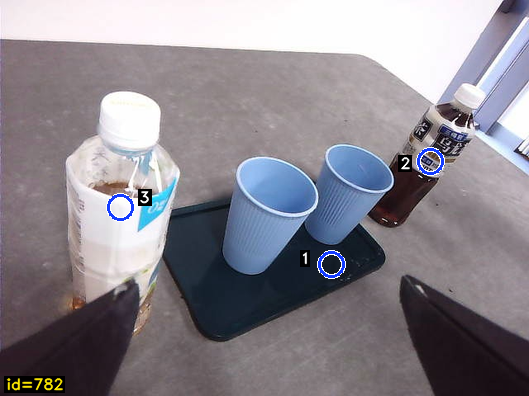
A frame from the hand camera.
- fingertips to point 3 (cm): 12.0
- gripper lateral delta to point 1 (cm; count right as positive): +7.2
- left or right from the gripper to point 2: right
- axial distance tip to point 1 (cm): 29.1
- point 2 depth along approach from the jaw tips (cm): 34.0
